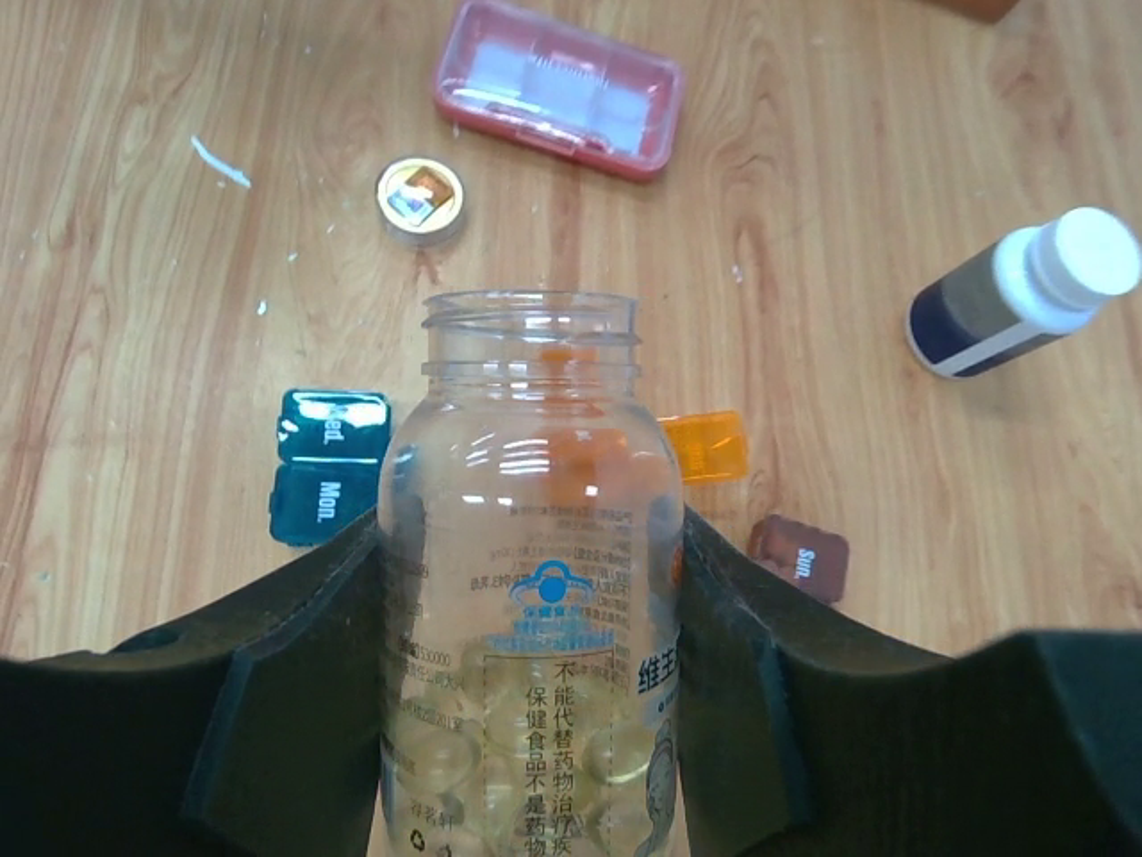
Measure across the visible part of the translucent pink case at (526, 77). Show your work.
Real size ≈ 11.4 cm
Opposite edges: (444, 51), (676, 125)
Size in the image = √((676 - 444)² + (125 - 51)²) = 244 px
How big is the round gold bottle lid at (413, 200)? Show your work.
Real size ≈ 3.7 cm
Opposite edges: (377, 200), (463, 200)
Size in the image = 463 - 377 = 86 px
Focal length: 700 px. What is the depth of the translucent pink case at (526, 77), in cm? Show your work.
Distance = focal length · real size / size in the image = 700 · 11.4 / 244 = 32.7 cm
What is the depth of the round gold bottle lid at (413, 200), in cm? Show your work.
Distance = focal length · real size / size in the image = 700 · 3.7 / 86 = 30.1 cm
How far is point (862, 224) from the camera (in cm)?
36.3
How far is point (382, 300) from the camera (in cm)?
30.0
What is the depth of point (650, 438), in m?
0.110
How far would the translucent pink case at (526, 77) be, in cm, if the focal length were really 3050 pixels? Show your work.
Distance = focal length · real size / size in the image = 3050 · 11.4 / 244 = 142.5 cm
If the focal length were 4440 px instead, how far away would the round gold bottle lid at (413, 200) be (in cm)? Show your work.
Distance = focal length · real size / size in the image = 4440 · 3.7 / 86 = 191.0 cm
